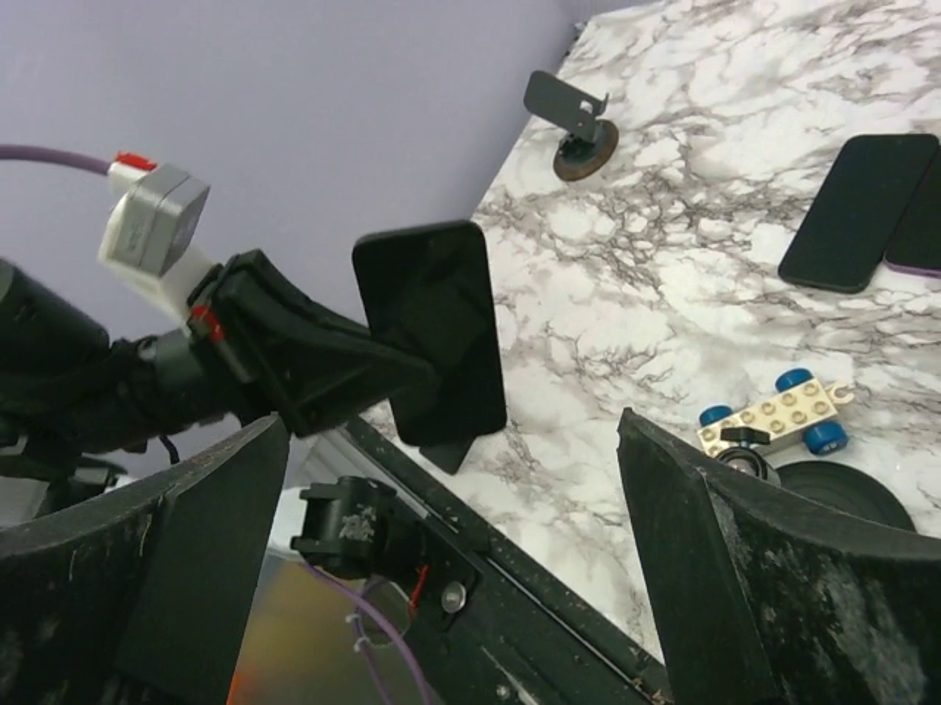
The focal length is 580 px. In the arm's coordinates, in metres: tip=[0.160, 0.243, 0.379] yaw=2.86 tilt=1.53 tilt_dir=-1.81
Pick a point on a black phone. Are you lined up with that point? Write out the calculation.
Black phone: at (422, 278)
Spot straight below the gripper: (819, 639)
Gap right in the image ≈ -0.073 m
Gap up in the image ≈ 0.143 m
Image right, in the arm's axes = (cos(yaw), sin(yaw)) = (cos(2.86), sin(2.86)) = (-0.961, 0.278)
Image up, in the arm's axes = (-sin(yaw), cos(yaw)) = (-0.278, -0.961)
Move = gap right · image right + gap up · image up = -0.073 · (-0.961, 0.278) + 0.143 · (-0.278, -0.961) = (0.030, -0.158) m
Goal = tip + move = (0.160, 0.243) + (0.030, -0.158) = (0.190, 0.085) m
Length of the move = √(0.030² + (-0.158)²) = 0.161 m
Lined up (within 0.02 m)? 0.161 ≥ 0.02, so no
